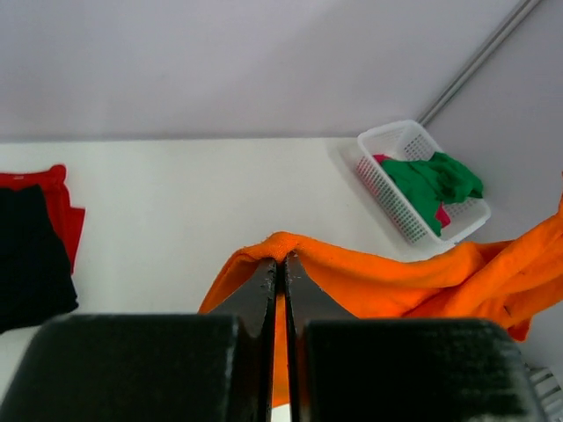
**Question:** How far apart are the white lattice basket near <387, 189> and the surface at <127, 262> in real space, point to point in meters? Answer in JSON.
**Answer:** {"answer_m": 0.608}

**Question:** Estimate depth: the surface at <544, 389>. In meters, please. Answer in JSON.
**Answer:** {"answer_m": 0.786}

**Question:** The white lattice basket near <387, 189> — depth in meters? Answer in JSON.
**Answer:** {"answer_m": 0.847}

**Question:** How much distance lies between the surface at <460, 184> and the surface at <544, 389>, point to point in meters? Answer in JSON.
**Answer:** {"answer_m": 0.517}

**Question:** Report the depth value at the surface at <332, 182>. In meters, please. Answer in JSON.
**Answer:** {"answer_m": 0.901}

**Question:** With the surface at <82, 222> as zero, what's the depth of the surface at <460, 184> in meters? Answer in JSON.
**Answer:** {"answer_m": 0.250}

